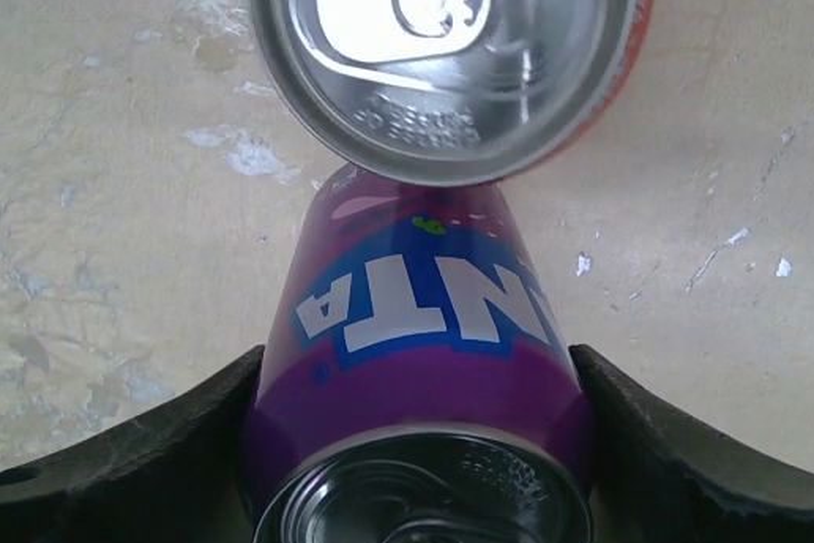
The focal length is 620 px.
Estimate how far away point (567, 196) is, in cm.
21.4
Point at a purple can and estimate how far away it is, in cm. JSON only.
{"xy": [423, 348], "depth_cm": 9.5}
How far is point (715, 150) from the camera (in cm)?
20.3
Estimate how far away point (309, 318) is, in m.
0.109
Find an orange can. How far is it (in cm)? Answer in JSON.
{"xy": [453, 14], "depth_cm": 8.5}
